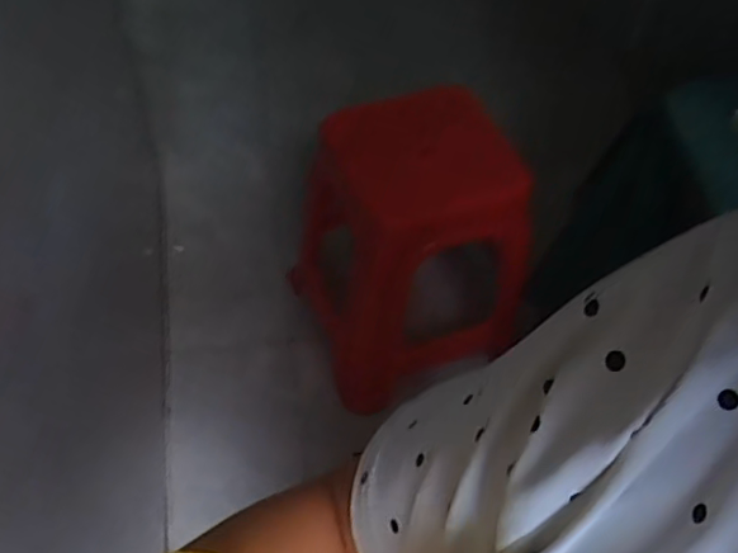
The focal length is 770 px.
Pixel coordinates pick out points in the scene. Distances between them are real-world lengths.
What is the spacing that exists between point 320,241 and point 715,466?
136.7 centimetres

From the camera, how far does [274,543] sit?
1.074 ft

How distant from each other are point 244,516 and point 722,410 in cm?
21.3

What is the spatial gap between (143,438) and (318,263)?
1.563 feet

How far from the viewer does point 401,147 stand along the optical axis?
56.46 inches

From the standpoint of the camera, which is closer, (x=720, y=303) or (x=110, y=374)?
(x=720, y=303)

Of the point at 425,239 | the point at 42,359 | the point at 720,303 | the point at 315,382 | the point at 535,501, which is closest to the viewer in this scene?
the point at 720,303

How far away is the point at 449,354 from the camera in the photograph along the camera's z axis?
1.53m

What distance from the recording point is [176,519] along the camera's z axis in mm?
1411

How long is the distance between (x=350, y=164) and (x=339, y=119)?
0.10 meters

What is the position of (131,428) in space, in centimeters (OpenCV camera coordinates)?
(-44.5, 28.4, 144.8)

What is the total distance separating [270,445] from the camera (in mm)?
1521

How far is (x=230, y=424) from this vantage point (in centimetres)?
151.0

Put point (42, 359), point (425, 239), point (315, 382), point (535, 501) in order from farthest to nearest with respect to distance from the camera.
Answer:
point (315, 382)
point (42, 359)
point (425, 239)
point (535, 501)

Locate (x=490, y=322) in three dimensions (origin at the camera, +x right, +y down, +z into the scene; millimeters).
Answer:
(238, 91, 1522)

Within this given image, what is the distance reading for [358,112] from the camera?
1.35 metres

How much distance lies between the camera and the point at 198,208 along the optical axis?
5.661ft

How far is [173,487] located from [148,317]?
0.36m

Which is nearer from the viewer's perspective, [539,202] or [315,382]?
[539,202]

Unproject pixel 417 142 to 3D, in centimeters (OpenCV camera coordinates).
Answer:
(9.0, -24.8, 143.0)

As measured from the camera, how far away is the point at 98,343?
1.51 meters

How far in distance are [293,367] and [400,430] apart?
1305 millimetres

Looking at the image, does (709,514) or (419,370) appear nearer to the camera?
(709,514)
